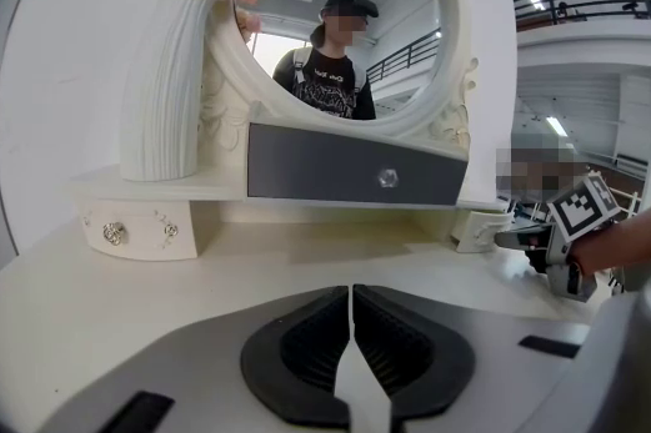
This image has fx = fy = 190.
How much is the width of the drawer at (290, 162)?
5.6 cm

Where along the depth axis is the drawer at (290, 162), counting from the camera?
14.2 cm

